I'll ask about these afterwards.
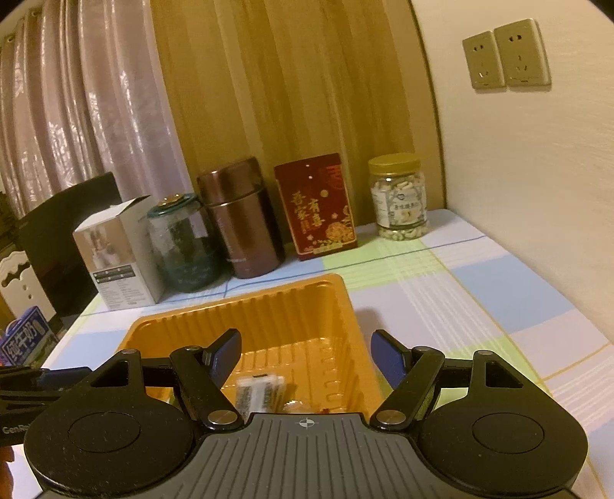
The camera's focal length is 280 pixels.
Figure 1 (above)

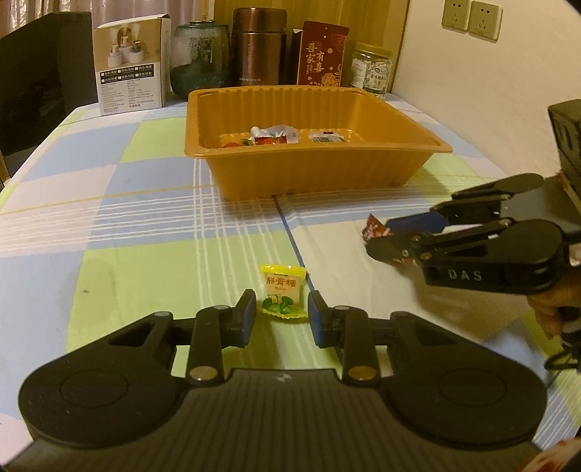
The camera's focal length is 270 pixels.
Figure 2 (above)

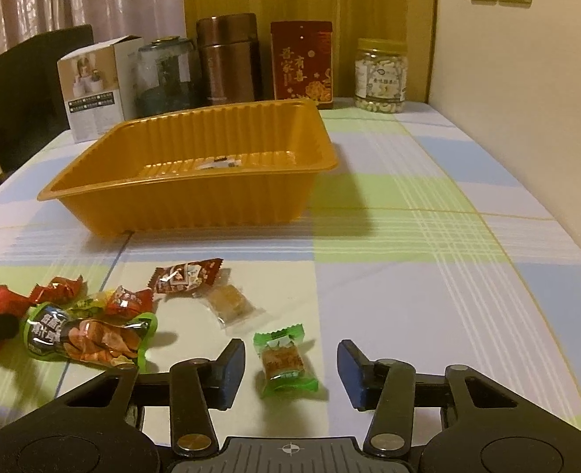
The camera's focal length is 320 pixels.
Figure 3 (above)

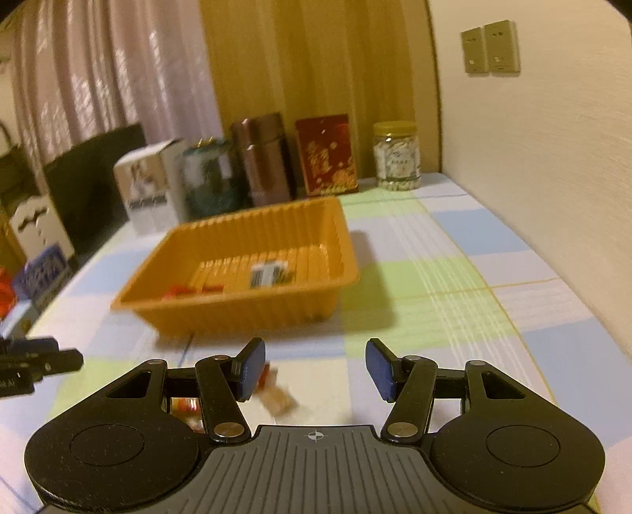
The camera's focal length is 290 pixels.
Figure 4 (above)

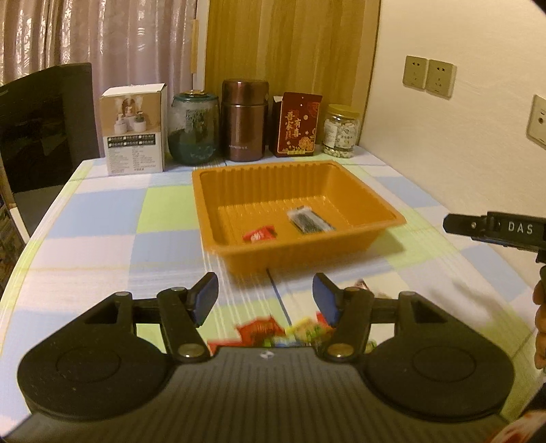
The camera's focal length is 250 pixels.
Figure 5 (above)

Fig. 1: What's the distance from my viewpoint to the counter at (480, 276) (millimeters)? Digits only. 338
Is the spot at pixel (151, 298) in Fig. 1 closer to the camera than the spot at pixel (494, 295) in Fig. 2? No.
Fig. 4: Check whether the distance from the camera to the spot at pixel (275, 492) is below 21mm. No.
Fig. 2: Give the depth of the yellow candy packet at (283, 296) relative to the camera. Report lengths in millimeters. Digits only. 168
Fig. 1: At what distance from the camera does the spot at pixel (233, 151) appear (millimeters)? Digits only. 491
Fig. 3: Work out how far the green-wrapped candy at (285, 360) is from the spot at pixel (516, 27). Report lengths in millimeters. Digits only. 499
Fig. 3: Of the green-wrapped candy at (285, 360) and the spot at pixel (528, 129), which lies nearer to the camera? green-wrapped candy at (285, 360)
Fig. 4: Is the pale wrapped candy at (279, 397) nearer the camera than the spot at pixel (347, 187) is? Yes.
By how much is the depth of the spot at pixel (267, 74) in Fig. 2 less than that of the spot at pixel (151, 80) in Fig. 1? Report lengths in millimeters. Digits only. 577
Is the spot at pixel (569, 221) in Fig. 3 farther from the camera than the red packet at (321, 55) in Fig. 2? No.
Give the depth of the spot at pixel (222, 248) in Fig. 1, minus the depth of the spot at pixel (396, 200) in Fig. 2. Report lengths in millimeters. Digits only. 215
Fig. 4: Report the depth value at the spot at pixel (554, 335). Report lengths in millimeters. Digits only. 223
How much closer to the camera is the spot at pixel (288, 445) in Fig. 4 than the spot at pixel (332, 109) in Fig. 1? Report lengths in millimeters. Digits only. 418
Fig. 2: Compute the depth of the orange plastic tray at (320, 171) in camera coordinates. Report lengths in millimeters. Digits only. 239
